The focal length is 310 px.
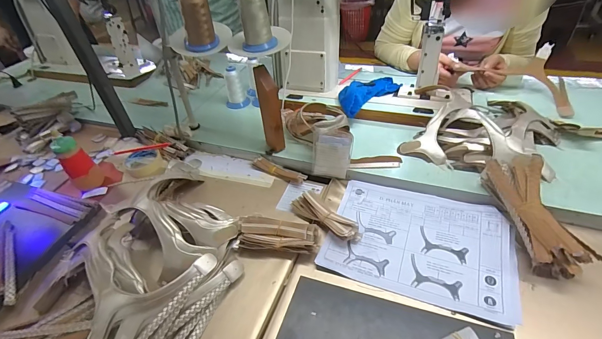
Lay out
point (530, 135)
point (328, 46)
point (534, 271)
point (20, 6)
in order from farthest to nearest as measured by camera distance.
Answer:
1. point (20, 6)
2. point (328, 46)
3. point (530, 135)
4. point (534, 271)

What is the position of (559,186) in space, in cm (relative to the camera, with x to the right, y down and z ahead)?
(47.5, 3.1, 57.1)

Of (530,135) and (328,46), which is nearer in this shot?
(530,135)

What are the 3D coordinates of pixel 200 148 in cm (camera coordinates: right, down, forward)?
(-25.6, -5.4, 79.2)

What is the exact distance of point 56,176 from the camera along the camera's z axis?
766 mm

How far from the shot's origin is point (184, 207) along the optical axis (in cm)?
60.2

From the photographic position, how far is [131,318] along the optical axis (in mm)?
454

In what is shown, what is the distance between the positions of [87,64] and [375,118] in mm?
698

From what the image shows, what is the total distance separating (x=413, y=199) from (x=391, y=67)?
0.527m

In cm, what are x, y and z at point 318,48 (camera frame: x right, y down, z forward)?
(4.6, -31.8, 81.7)

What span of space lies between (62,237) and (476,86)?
1042mm

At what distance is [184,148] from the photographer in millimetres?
775

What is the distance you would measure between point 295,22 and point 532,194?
638 millimetres

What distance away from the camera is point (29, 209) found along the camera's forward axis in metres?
0.684

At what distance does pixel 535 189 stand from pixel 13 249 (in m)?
0.943

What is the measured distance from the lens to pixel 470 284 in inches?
18.98

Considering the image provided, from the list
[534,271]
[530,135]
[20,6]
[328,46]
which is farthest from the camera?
[20,6]

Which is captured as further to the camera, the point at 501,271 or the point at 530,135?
the point at 530,135

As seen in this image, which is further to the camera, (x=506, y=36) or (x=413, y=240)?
(x=506, y=36)

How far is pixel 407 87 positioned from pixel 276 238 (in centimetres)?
56.8

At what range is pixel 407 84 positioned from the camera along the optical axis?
2.848ft

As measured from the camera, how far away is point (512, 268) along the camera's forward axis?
49.1 cm

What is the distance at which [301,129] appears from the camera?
715mm
